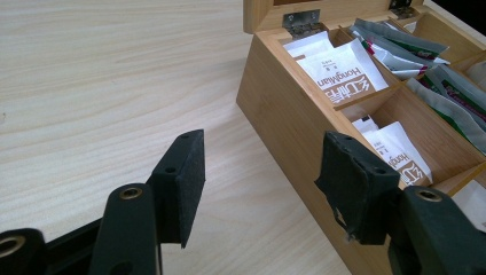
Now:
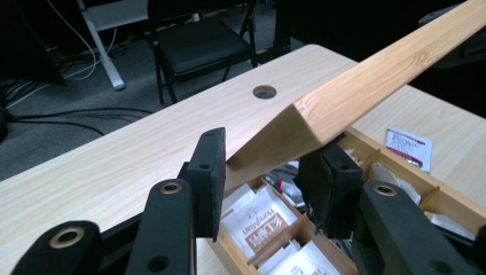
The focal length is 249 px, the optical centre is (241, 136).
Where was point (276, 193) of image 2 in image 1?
[365, 52]
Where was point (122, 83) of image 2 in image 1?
out of view
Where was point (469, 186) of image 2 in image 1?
out of view
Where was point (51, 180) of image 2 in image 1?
out of view
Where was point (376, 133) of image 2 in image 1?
hidden
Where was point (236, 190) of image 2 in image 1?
[311, 36]
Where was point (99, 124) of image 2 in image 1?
hidden
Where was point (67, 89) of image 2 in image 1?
out of view
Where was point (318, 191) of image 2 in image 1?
on the gripper
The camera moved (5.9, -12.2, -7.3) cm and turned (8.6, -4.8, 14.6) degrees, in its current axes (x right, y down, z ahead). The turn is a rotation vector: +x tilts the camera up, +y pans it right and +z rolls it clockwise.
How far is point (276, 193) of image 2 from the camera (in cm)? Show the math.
Match in image 1: (365, 52)
Lens distortion: small
With the camera's turn undone = (365, 52) rotated by (-8.6, 4.8, -14.6) degrees = (364, 58)
Parallax in y = 58 - 193 = -135 px
Pixels from centre = 58 - 136 = -78 px
Depth = (focal length * move down - pixels from centre * move ahead) / parallax = (249 * (-12.2) - (-78) * (-7.3)) / (-135) = (-3037.8 - 569.4) / (-135) = -3607.2 / (-135) = 26.7 cm
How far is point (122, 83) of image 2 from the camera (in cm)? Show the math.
Match in image 1: out of view, so can't triangulate
Estimated depth ≈ 162.1 cm
